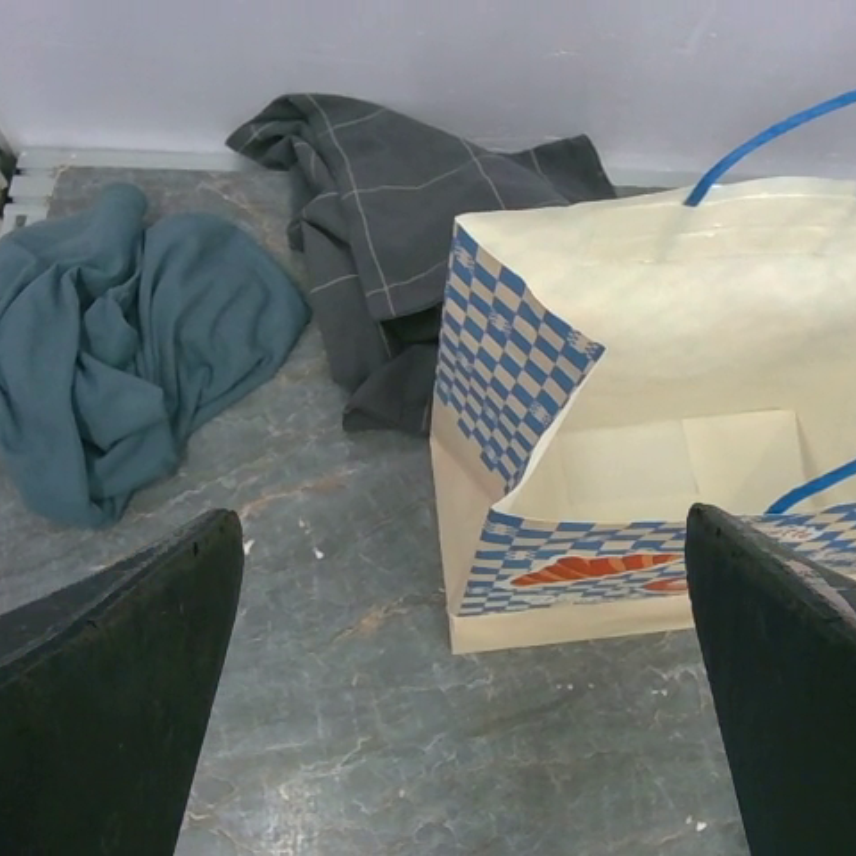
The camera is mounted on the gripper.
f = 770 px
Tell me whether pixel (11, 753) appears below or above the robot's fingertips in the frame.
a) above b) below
b) below
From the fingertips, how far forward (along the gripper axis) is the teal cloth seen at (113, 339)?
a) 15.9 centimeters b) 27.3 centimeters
b) 27.3 centimeters
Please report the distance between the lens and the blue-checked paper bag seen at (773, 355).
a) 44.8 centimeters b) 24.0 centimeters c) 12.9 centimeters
a) 44.8 centimeters
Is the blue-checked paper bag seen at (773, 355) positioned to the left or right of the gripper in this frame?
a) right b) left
a) right
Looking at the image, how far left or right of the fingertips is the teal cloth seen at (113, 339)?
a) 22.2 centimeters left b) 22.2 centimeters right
a) 22.2 centimeters left
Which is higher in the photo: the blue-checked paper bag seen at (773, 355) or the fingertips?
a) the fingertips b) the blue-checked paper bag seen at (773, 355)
b) the blue-checked paper bag seen at (773, 355)
